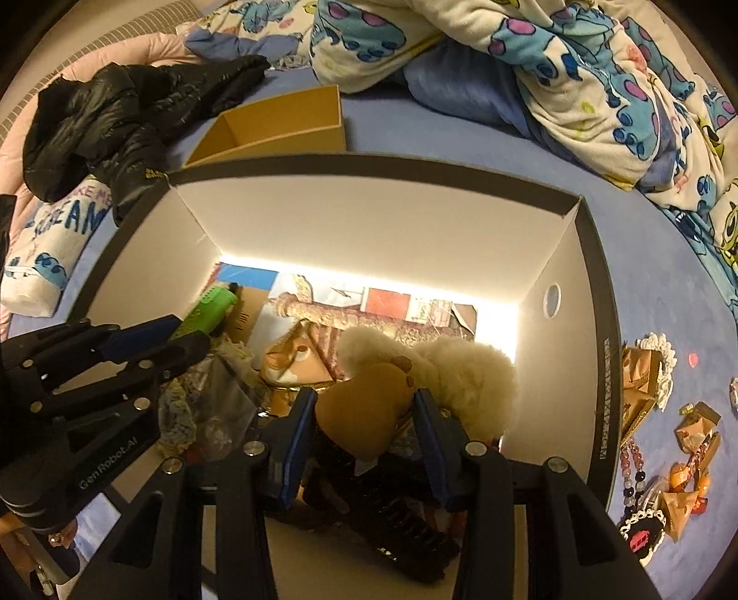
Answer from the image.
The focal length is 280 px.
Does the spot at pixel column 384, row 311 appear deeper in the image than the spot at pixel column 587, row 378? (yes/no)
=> yes
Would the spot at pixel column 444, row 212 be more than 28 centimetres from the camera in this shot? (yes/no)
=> no
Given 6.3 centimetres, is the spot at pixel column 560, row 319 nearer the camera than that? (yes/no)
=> no
